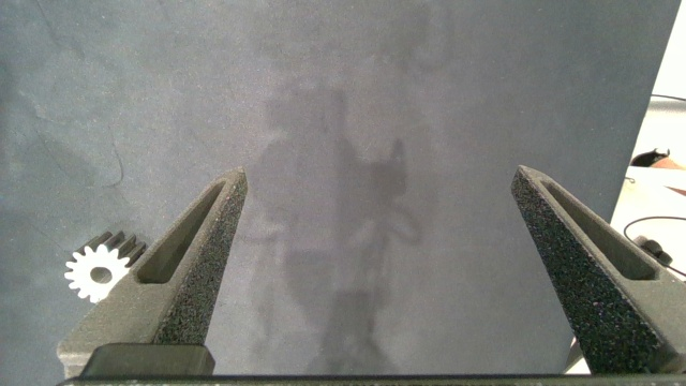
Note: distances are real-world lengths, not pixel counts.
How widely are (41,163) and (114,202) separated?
58 millimetres

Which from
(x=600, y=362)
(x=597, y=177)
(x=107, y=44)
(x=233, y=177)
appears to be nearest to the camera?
(x=600, y=362)

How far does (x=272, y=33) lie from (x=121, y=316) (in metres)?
0.248

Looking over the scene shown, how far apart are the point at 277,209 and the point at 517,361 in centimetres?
31.6

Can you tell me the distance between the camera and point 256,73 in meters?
0.273

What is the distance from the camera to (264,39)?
0.875ft

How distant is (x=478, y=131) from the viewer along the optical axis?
1.013 ft

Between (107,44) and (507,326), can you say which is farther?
(507,326)

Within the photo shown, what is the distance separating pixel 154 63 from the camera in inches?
10.29

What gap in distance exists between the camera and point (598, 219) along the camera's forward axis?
3.75 inches

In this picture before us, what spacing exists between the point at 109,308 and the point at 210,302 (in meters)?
0.028

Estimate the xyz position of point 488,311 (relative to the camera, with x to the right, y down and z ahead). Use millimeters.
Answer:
(147, 124, 363)

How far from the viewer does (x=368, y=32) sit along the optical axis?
0.275 m

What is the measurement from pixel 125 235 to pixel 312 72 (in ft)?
0.682

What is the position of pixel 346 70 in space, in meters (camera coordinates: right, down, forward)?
(-0.001, -0.100, 0.281)

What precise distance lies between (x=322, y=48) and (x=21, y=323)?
347 millimetres

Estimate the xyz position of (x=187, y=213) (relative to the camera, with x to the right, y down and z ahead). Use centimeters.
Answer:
(-4.6, 0.6, 9.9)

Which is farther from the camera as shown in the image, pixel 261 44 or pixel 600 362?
pixel 261 44

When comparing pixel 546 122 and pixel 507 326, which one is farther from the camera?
pixel 507 326

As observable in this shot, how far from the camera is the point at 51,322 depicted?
30.4cm

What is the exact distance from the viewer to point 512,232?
34.1 cm

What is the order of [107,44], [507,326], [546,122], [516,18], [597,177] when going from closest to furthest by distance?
1. [107,44]
2. [516,18]
3. [546,122]
4. [597,177]
5. [507,326]

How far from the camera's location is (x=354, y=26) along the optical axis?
27.3cm
